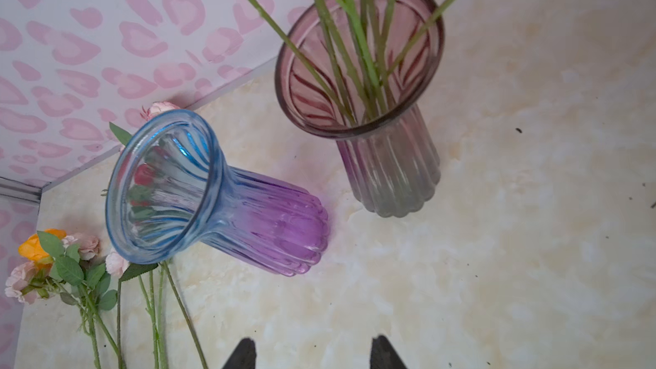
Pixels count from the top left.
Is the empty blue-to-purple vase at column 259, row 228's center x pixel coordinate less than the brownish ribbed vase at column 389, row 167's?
Yes
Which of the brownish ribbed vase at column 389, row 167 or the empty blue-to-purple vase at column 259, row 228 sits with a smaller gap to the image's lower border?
The empty blue-to-purple vase
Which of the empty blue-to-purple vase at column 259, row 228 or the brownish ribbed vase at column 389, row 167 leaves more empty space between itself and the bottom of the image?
The brownish ribbed vase
